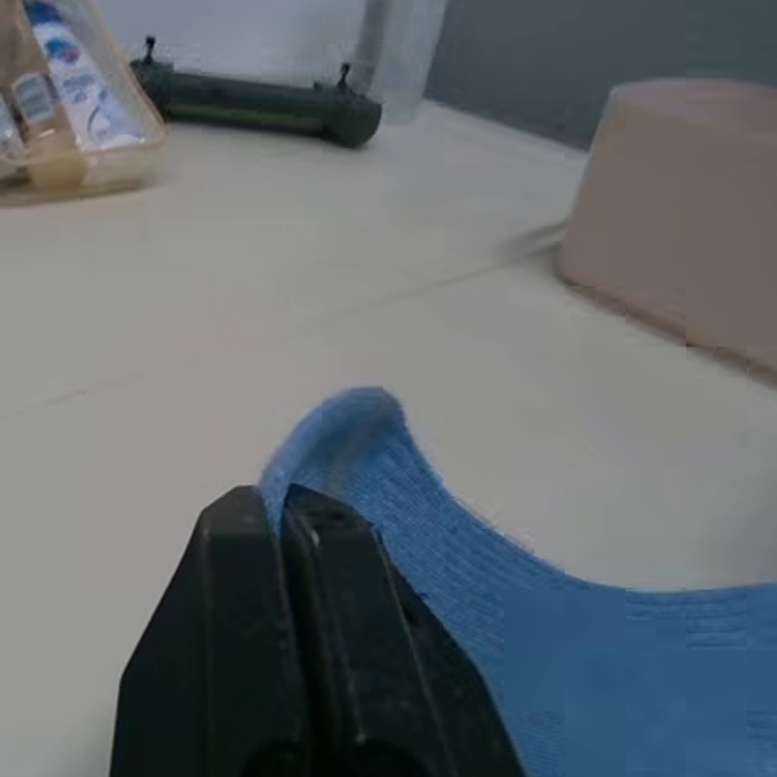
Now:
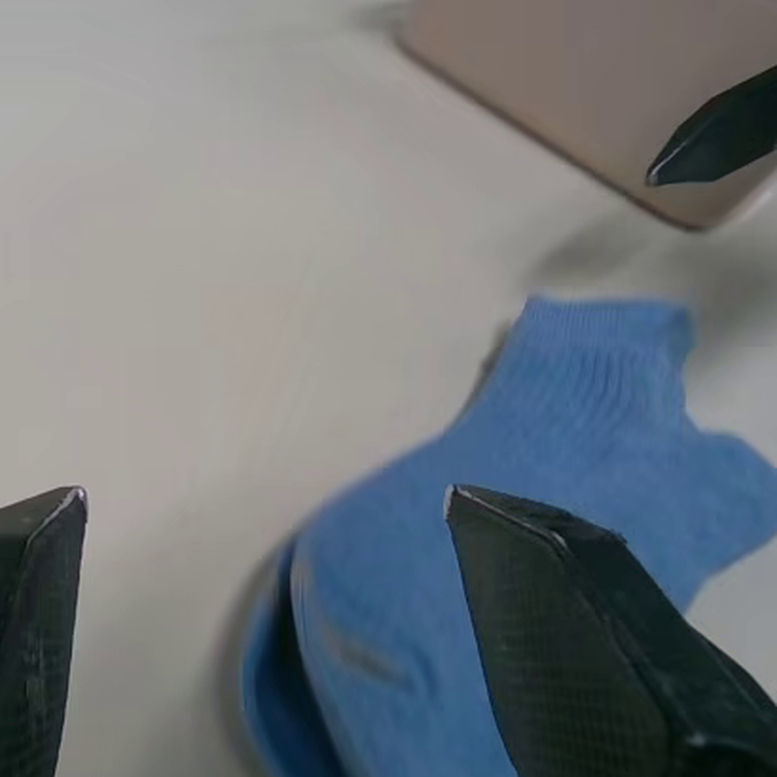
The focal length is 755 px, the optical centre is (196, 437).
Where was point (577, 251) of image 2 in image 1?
out of view
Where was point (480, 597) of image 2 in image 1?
on the gripper
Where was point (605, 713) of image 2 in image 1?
on the gripper
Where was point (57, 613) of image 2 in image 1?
on the gripper
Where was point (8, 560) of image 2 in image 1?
on the gripper
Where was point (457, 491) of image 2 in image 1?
on the gripper
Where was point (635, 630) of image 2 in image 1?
on the gripper
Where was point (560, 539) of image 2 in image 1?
on the gripper
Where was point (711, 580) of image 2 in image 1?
out of view
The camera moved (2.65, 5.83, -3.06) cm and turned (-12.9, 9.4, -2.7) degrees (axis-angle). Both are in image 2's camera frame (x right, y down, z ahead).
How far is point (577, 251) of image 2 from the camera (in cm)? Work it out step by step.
In image 1: out of view, so can't triangulate
Depth by eye ~ 32.7 cm
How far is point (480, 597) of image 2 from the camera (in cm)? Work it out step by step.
In image 1: it moves with the camera, so can't triangulate
Depth by eye ~ 9.1 cm
